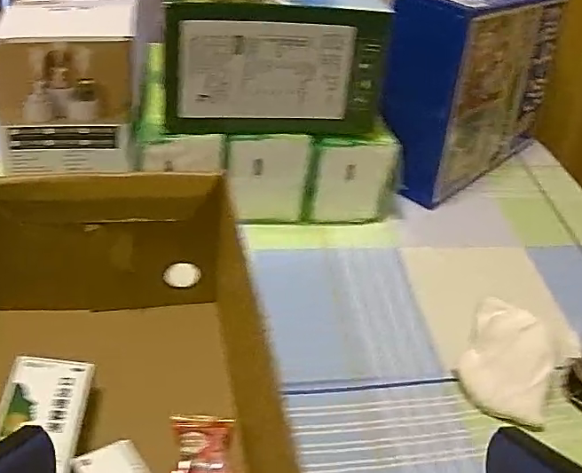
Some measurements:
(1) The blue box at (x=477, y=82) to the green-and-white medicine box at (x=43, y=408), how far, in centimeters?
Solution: 52.7 cm
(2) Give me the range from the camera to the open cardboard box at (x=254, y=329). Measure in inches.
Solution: 15.1 in
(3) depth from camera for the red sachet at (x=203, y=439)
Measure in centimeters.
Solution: 43.1 cm
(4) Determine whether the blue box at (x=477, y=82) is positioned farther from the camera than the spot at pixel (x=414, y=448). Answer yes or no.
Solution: yes
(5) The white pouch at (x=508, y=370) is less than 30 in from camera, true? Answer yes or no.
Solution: yes
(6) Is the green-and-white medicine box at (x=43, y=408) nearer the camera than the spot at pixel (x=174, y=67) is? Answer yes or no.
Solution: yes
